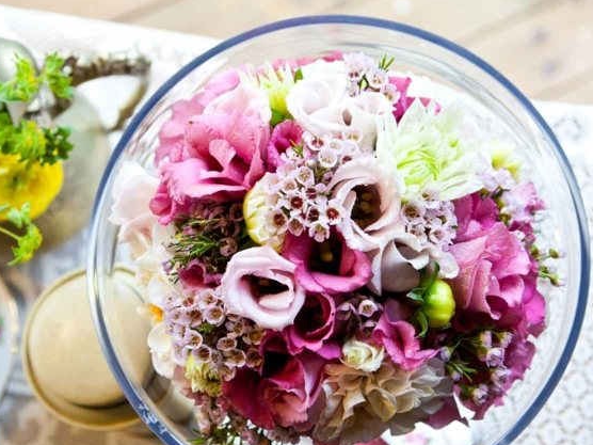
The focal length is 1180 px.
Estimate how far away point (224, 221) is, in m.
0.509
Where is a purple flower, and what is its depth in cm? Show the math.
Location: (215, 155)
Opposite edges: (159, 221), (266, 96)
Size in pixels = sqrt((266 - 159)**2 + (221 - 96)**2) = 165 px
True size ~ 7.1 cm
Distance = focal length * true size / size in pixels = 1180 * 7.1 / 165 = 50.8 cm
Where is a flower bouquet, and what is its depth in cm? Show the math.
Location: (332, 257)
Opposite edges: (114, 187), (543, 321)
Size in pixels = sqrt((543 - 114)**2 + (321 - 187)**2) = 449 px
True size ~ 19.6 cm
Distance = focal length * true size / size in pixels = 1180 * 19.6 / 449 = 51.5 cm
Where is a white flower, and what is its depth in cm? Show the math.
Location: (379, 400)
Opposite edges: (318, 418), (451, 381)
Size in pixels = sqrt((451 - 318)**2 + (418 - 381)**2) = 138 px
True size ~ 6.2 cm
Distance = focal length * true size / size in pixels = 1180 * 6.2 / 138 = 53.0 cm
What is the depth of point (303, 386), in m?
0.508
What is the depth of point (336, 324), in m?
0.507
